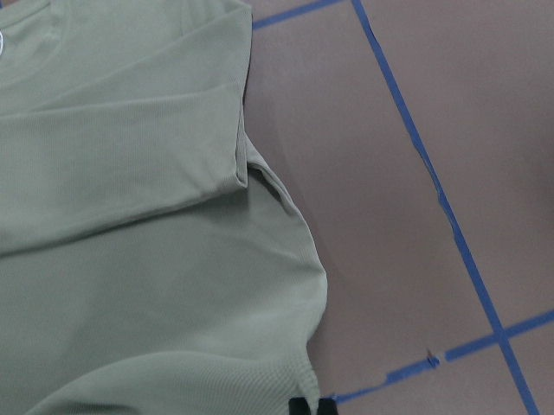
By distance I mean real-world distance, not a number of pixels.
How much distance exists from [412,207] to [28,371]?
1.349 feet

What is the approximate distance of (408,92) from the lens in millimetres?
436

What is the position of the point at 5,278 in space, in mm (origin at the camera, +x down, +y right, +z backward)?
(73, -273, -400)

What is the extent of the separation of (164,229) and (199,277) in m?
0.061

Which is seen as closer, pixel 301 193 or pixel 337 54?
pixel 301 193

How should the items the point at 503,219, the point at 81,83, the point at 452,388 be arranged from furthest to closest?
1. the point at 81,83
2. the point at 503,219
3. the point at 452,388

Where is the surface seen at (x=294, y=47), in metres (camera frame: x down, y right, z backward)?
(-0.178, 0.019, -0.447)

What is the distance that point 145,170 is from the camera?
41.8 centimetres

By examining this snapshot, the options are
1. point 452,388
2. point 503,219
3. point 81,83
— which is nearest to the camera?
point 452,388

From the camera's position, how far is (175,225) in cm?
40.7

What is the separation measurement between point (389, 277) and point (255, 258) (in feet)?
0.444

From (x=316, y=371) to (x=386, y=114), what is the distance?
0.273 m

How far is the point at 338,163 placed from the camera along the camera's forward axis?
16.60 inches

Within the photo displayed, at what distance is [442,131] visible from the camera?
1.399 ft

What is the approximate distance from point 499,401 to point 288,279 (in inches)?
8.97

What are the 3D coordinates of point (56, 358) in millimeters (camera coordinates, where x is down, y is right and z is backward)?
(147, -214, -385)

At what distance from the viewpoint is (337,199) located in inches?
16.32

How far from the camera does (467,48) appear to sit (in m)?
0.444

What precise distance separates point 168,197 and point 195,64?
154mm

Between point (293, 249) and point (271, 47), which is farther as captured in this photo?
point (271, 47)

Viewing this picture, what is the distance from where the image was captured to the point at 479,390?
1.238 ft

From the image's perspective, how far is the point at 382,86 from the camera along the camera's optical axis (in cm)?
43.7
